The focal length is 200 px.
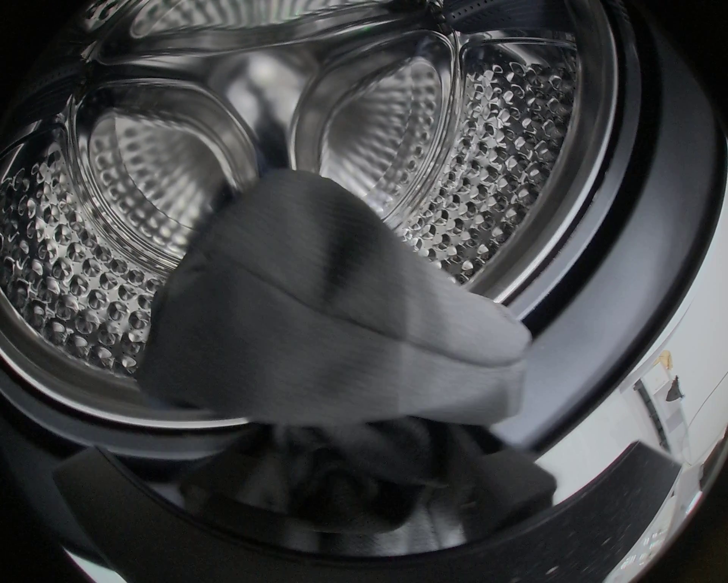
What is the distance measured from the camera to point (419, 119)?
0.217 m

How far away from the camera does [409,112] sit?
20.8 cm

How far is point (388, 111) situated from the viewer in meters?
0.196

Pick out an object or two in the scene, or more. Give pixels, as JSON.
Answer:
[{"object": "garment", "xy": [327, 304]}, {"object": "perforated drum", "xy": [493, 114]}]
